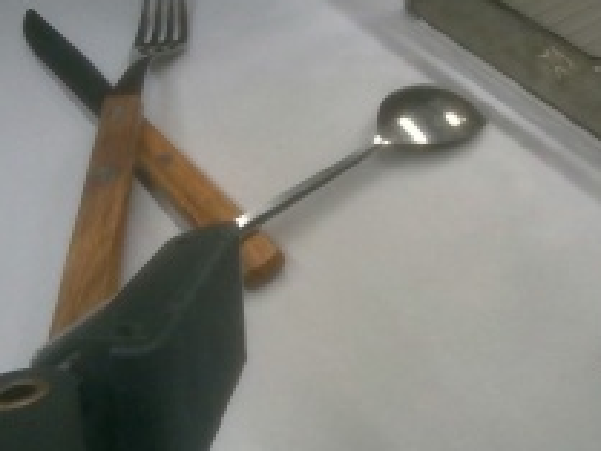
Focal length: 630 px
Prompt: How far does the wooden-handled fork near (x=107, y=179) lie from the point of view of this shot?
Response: It's 21.4 centimeters away.

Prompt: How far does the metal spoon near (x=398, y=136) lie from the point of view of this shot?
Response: It's 23.4 centimeters away.

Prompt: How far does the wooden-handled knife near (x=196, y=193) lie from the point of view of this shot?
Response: It's 21.5 centimeters away.

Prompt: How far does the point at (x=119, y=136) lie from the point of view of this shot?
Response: It's 22.3 centimeters away.

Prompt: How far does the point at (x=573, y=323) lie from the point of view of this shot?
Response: It's 18.3 centimeters away.

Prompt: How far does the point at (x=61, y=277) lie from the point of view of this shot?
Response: It's 19.5 centimeters away.

